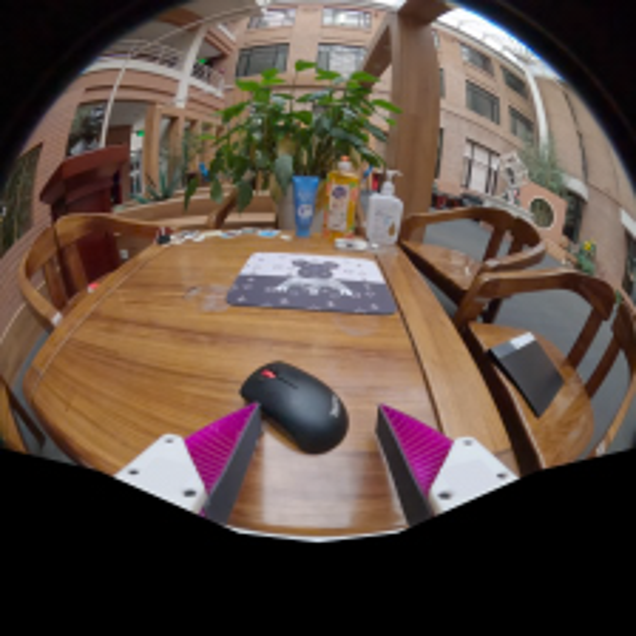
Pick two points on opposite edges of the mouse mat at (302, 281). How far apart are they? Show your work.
Actual span ≈ 25.3 cm
Edges: (240, 278), (388, 287)
Apparent span = sqrt((388 - 240)^2 + (287 - 278)^2) = 148 px
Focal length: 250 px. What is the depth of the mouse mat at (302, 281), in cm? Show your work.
Distance from the camera = focal length * actual span / apparent span = 250 * 25.3 / 148 = 42.7 cm
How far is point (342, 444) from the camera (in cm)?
18.4
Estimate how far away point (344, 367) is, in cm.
25.8
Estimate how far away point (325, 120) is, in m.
0.725
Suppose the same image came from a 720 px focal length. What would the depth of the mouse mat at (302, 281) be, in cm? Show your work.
Distance from the camera = focal length * actual span / apparent span = 720 * 25.3 / 148 = 123.1 cm
